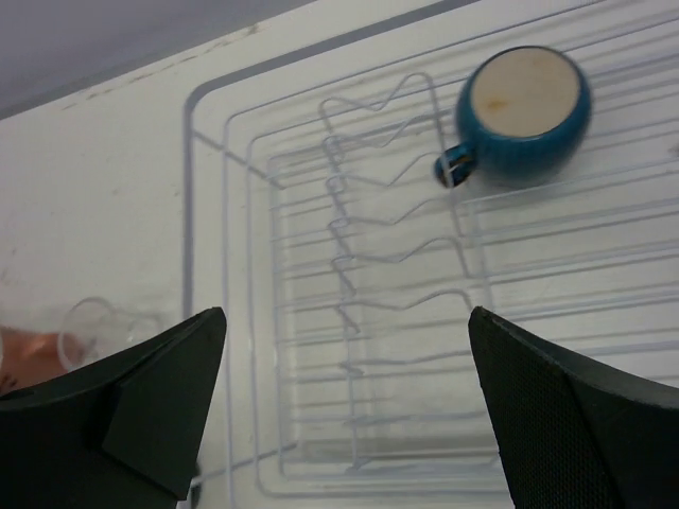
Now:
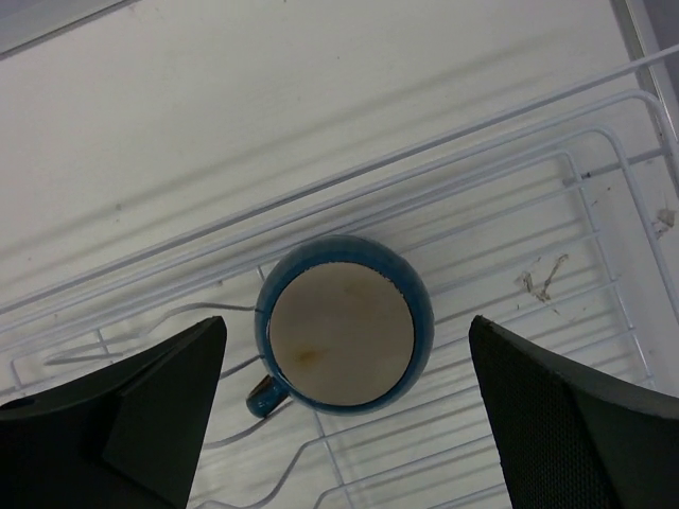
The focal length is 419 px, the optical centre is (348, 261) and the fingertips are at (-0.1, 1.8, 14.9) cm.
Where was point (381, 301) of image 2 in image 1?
[554, 70]
